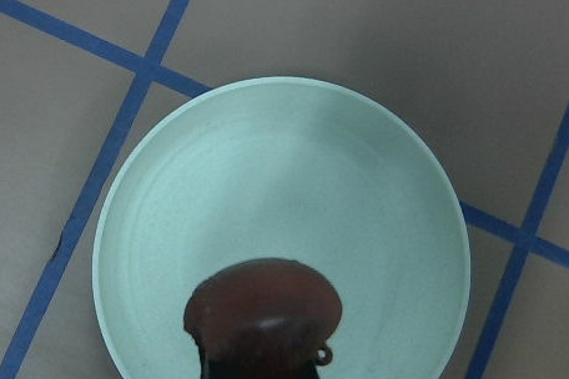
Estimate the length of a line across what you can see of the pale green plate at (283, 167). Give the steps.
Physical span ~ 19.6 cm
Edges: (96, 234), (468, 257)
Span in pixels = sqrt((468 - 96)**2 + (257 - 234)**2) = 373 px
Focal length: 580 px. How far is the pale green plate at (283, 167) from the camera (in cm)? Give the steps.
Distance = focal length * physical span / span in pixels = 580 * 19.6 / 373 = 30.5 cm
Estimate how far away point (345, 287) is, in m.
0.324
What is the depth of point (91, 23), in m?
0.322
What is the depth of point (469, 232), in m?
0.335
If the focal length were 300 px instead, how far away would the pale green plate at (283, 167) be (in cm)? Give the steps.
Distance = focal length * physical span / span in pixels = 300 * 19.6 / 373 = 15.8 cm
